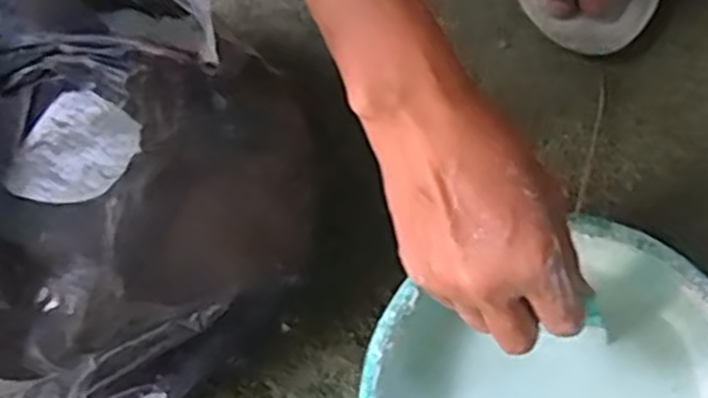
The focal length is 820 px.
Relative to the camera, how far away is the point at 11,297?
355mm

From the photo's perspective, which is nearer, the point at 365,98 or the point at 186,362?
the point at 365,98

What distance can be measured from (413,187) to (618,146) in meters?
0.204

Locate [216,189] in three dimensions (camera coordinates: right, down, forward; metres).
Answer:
(-0.063, -0.004, 0.383)

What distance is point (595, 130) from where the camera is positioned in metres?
0.498

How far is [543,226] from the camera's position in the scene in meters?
0.332

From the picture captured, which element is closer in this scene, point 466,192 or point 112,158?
point 466,192

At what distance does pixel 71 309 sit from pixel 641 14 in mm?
367

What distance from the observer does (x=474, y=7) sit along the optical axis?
1.734 ft

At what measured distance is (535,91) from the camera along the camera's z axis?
511 mm

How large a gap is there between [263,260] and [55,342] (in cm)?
10.6

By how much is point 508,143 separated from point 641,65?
0.214 meters

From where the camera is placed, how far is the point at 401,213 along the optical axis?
355mm

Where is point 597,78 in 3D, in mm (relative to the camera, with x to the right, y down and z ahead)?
(152, -75, 505)

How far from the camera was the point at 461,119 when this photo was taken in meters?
0.338

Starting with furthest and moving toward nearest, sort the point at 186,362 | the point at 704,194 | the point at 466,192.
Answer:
the point at 704,194
the point at 186,362
the point at 466,192

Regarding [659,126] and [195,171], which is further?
[659,126]

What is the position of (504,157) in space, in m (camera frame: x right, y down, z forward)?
(0.062, -0.017, 0.336)

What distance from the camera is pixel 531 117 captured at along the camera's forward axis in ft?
1.662

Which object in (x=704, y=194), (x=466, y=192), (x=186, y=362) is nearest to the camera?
(x=466, y=192)

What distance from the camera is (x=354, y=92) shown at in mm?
344

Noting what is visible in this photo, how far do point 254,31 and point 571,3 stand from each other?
7.78 inches

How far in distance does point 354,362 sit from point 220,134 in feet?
0.574
